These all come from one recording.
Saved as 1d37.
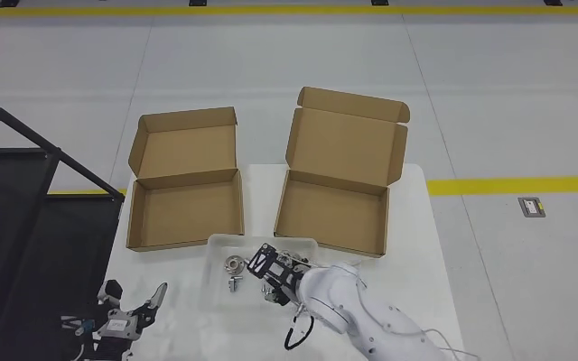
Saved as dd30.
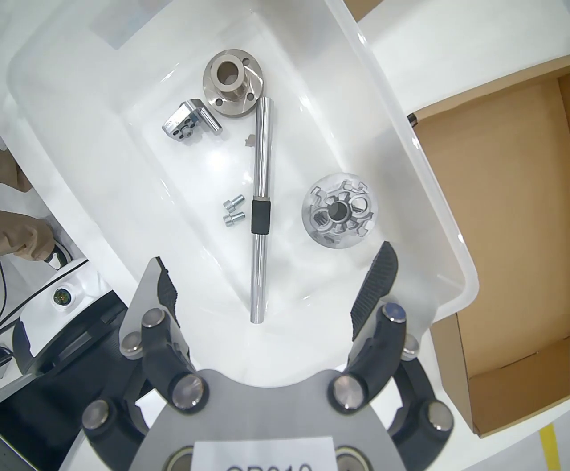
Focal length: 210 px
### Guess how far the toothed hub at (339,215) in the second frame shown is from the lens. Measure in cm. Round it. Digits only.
16

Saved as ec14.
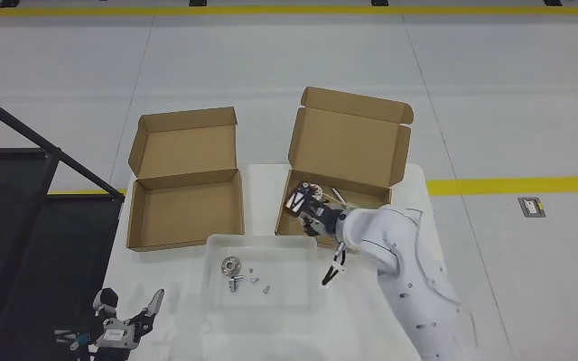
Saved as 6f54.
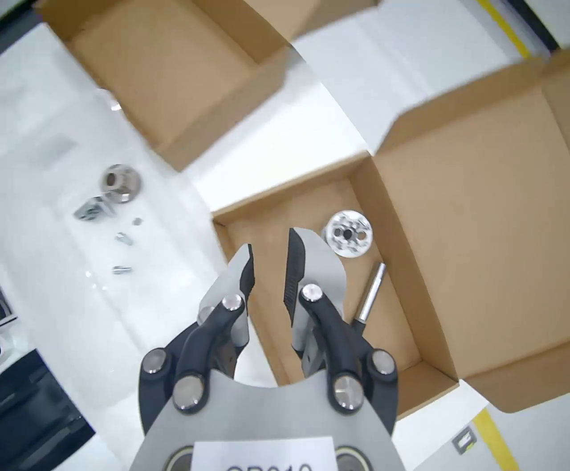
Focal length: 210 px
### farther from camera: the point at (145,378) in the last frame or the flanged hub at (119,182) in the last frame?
flanged hub at (119,182) in the last frame

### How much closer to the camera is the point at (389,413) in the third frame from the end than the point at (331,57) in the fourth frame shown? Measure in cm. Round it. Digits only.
51

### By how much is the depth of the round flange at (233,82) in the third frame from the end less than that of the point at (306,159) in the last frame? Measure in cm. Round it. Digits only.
13

